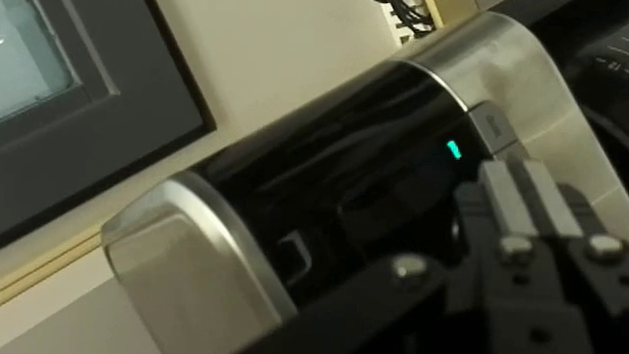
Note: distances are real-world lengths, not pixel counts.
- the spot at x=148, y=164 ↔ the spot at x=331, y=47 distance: 0.182 metres
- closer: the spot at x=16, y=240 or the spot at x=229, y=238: the spot at x=229, y=238
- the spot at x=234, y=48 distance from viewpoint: 0.590 metres
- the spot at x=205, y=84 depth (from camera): 0.578 metres
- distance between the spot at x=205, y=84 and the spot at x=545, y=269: 0.481 metres
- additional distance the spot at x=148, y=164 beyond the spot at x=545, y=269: 0.445 metres
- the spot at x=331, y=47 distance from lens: 0.633 metres
